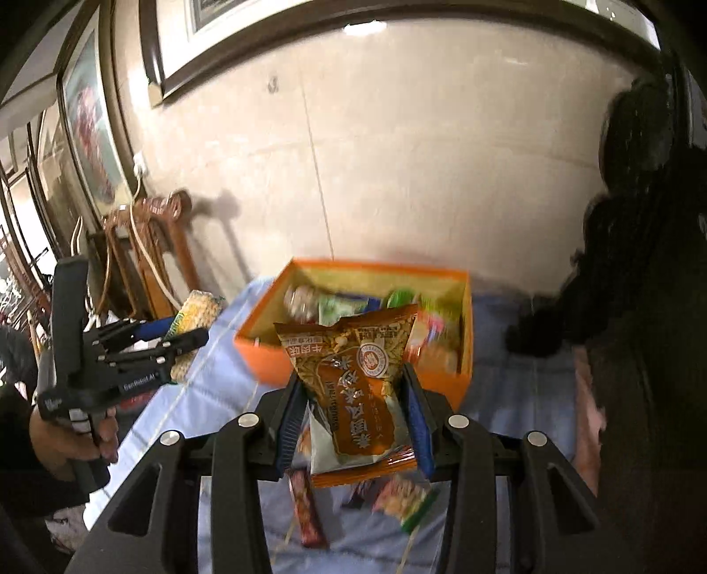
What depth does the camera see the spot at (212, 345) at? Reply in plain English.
Roughly 0.53 m.
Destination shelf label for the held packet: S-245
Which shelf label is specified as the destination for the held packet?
S-245
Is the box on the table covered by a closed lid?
No, it is open.
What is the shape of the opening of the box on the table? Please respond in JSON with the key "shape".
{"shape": "rectangular"}
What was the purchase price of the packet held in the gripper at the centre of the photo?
The purchase price cannot be determined from the photo.
